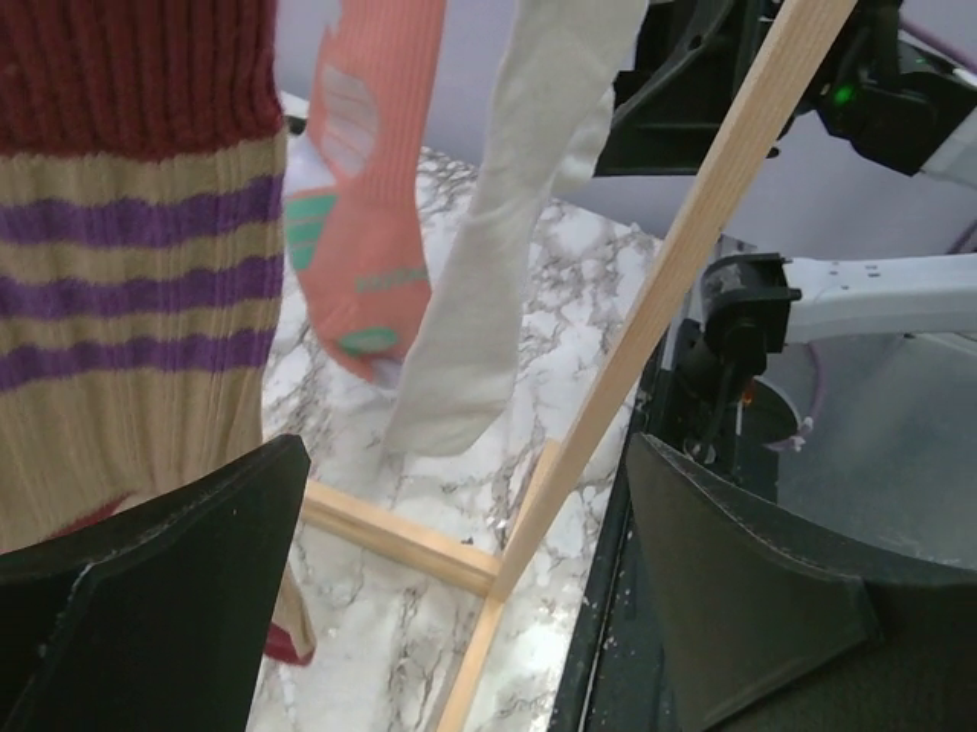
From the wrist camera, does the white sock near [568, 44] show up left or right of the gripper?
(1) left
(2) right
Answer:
(2)
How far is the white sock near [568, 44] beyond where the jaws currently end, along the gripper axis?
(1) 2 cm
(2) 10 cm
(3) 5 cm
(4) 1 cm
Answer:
(2)
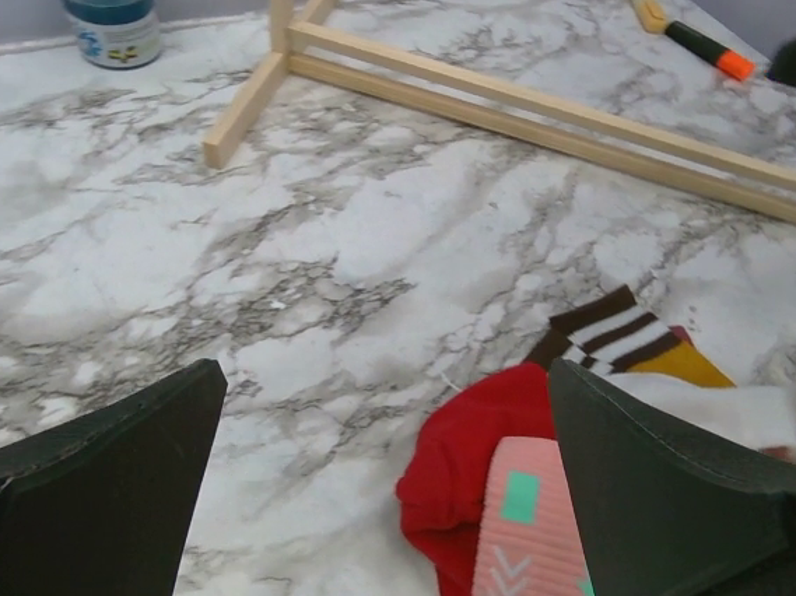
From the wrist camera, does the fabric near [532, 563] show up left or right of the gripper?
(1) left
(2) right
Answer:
(2)
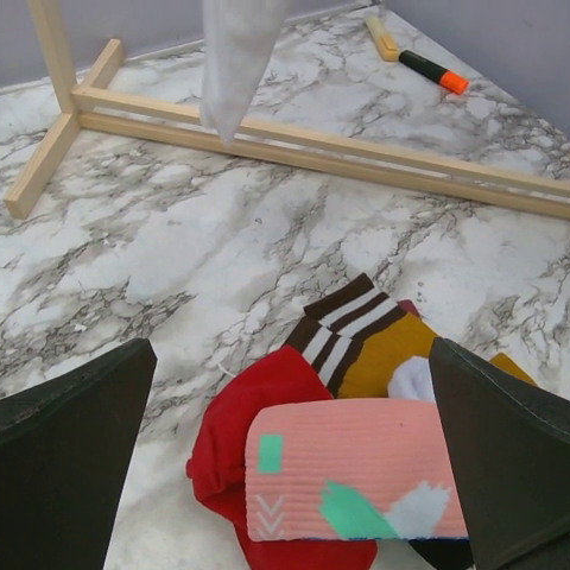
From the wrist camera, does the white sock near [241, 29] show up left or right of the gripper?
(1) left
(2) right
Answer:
(1)
